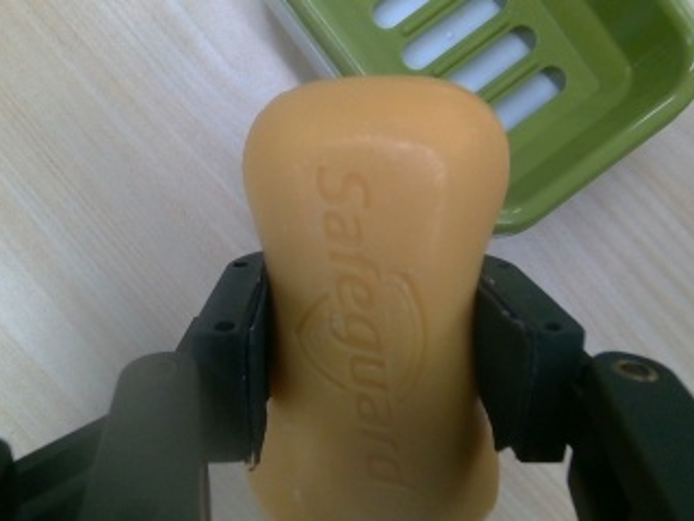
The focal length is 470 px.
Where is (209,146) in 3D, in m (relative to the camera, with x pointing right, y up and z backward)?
(-0.050, 0.041, -0.168)

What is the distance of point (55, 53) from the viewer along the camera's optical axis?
0.165 meters

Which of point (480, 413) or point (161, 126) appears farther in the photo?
point (161, 126)

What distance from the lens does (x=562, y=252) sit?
0.174 m

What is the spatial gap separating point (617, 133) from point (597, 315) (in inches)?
2.68

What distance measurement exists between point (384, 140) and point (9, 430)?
18.1 cm

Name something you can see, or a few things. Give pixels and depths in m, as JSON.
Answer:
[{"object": "orange soap bar", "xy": [378, 270], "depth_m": 0.068}, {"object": "green soap dish", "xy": [562, 98], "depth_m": 0.165}]

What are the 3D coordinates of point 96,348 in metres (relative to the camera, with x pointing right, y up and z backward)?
(-0.091, -0.032, -0.168)

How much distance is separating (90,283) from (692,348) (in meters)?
0.222

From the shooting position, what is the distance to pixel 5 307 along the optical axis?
166 millimetres

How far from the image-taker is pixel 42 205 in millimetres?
165

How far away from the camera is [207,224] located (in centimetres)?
16.8

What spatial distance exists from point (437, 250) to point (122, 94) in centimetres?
14.8

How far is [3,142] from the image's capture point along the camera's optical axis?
0.539 ft

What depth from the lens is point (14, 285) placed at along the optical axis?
6.52 inches

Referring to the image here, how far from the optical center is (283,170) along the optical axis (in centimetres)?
6.9

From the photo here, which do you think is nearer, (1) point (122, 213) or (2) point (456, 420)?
(2) point (456, 420)
